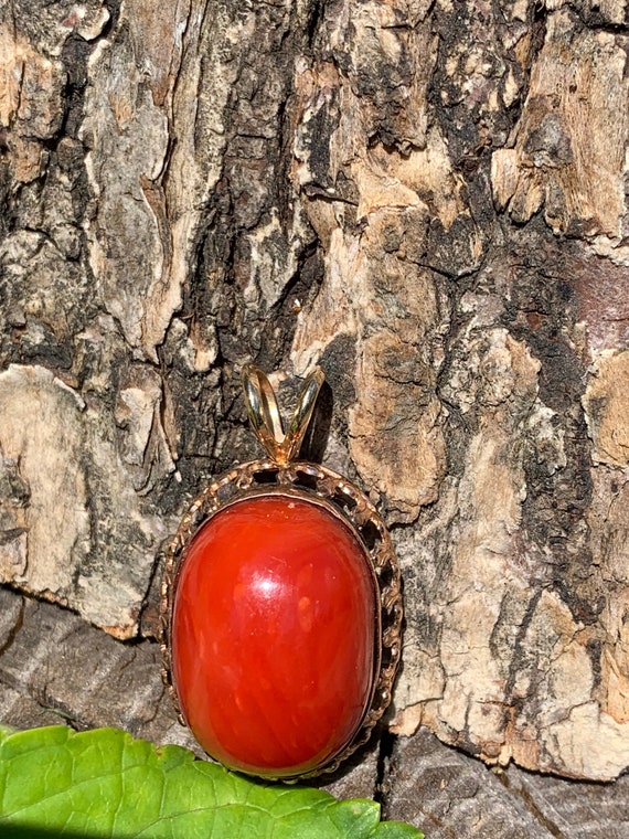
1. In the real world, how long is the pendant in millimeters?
33 millimeters
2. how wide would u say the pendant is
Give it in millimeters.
19 millimeters
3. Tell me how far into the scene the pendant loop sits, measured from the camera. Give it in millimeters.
114 millimeters
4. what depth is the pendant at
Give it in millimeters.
110 millimeters
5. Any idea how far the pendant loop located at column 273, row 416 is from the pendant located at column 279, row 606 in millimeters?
15 millimeters
